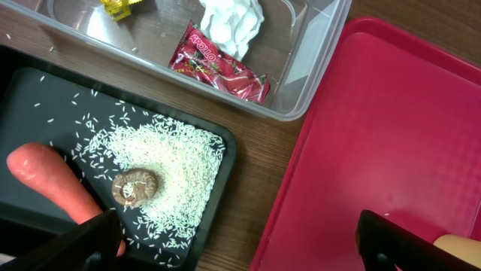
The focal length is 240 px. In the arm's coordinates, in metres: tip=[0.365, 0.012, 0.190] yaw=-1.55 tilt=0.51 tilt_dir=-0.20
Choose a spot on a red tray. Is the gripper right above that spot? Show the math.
Red tray: pixel (386, 156)
Going straight down, the gripper lands at: (219, 170)
Error right in the image ~ 0.220 m
Error up in the image ~ 0.017 m
Image right, in the arm's axes = (cos(yaw), sin(yaw)) = (cos(-1.55), sin(-1.55)) = (0.021, -1.000)
Image up, in the arm's axes = (-sin(yaw), cos(yaw)) = (1.000, 0.021)
Move = error right * image right + error up * image up = 0.220 * (0.021, -1.000) + 0.017 * (1.000, 0.021) = (0.022, -0.220) m
New position = tip + move = (0.365, 0.012) + (0.022, -0.220) = (0.387, -0.208) m
Distance to move = sqrt(0.022**2 + (-0.220)**2) = 0.221 m
Lined up (within 0.02 m)? 0.221 >= 0.02, so no
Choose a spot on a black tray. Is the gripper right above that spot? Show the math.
Black tray: pixel (34, 220)
Going straight down, the gripper lands at: (219, 170)
Error right in the image ~ -0.201 m
Error up in the image ~ -0.056 m
Image right, in the arm's axes = (cos(yaw), sin(yaw)) = (cos(-1.55), sin(-1.55)) = (0.021, -1.000)
Image up, in the arm's axes = (-sin(yaw), cos(yaw)) = (1.000, 0.021)
Move = error right * image right + error up * image up = -0.201 * (0.021, -1.000) + (-0.056) * (1.000, 0.021) = (-0.060, 0.200) m
New position = tip + move = (0.365, 0.012) + (-0.060, 0.200) = (0.305, 0.212) m
Distance to move = sqrt((-0.060)**2 + 0.200**2) = 0.209 m
Lined up (within 0.02 m)? 0.209 >= 0.02, so no
